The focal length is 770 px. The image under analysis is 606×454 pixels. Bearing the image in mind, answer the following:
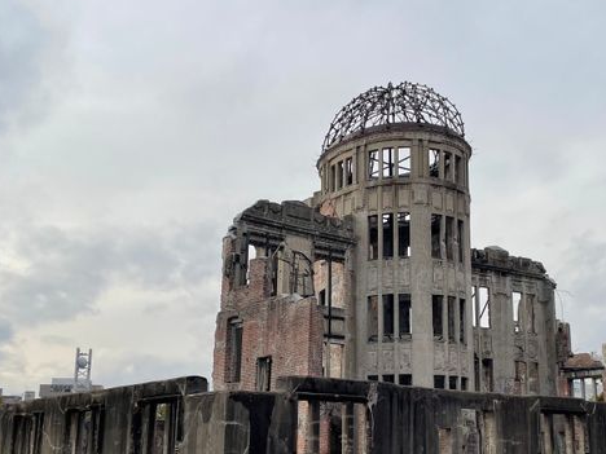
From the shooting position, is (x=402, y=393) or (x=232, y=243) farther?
(x=232, y=243)

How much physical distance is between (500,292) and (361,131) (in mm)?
10837

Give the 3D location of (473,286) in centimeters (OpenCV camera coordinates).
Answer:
(834, 290, 3691)

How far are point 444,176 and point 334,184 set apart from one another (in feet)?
16.6

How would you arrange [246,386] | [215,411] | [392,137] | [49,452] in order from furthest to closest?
[392,137]
[246,386]
[49,452]
[215,411]

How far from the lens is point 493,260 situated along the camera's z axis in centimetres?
3755

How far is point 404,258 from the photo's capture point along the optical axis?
3290 centimetres

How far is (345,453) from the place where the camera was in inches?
700

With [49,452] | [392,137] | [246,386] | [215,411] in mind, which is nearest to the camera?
[215,411]

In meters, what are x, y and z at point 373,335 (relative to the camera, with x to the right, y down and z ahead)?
(2.97, 4.58, 31.99)

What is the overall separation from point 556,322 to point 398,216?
38.4 feet

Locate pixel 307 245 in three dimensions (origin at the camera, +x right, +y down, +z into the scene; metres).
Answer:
(0.21, 0.76, 31.84)

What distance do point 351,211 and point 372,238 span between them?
1.52 metres

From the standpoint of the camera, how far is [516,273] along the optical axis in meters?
38.1

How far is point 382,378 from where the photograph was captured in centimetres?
3134

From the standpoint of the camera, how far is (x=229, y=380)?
2918 centimetres

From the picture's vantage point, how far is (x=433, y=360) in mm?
31314

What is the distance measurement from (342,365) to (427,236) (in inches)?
263

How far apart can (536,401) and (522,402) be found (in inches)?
21.5

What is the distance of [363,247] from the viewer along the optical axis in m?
33.2

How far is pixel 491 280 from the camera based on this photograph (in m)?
37.4

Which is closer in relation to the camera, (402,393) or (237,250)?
(402,393)
